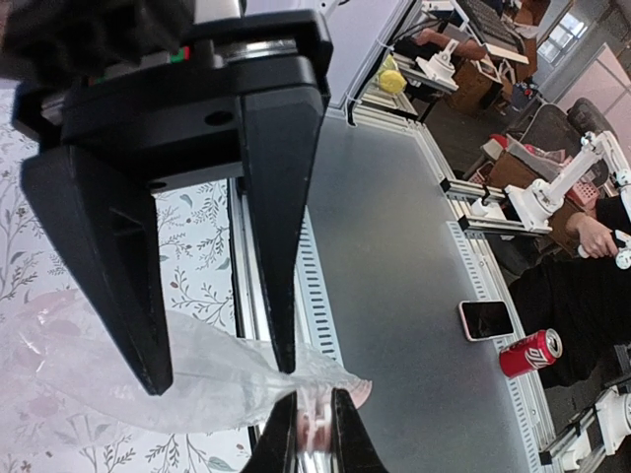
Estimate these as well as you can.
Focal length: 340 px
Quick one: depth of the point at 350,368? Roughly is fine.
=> 43 cm
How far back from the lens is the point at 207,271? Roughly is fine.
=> 43 cm
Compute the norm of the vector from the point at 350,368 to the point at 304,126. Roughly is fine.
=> 42 cm
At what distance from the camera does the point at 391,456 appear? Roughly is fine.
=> 38 cm
